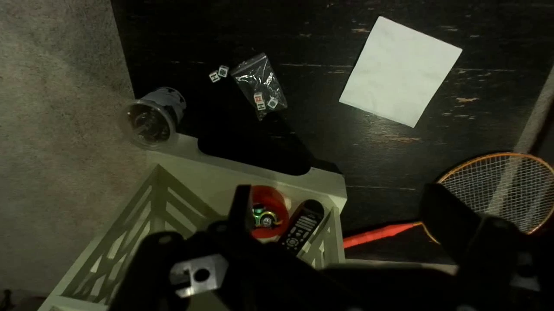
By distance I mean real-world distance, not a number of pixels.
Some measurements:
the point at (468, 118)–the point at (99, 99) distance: 1185mm
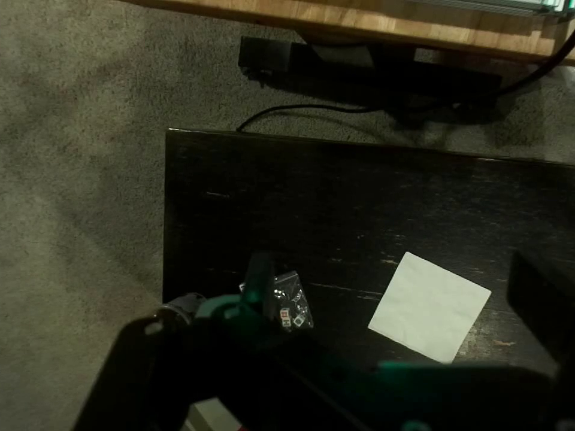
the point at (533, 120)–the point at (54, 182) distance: 1456mm
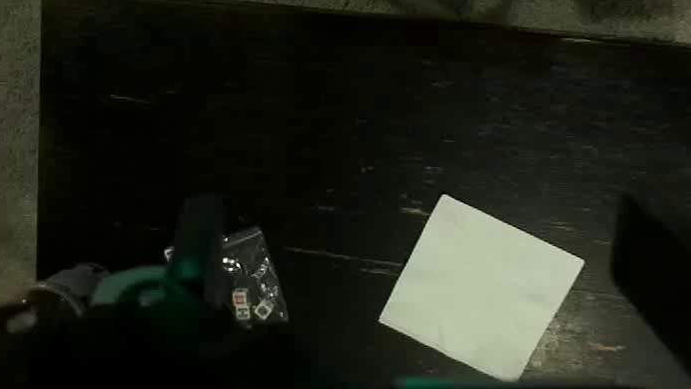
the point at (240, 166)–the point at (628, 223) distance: 684mm
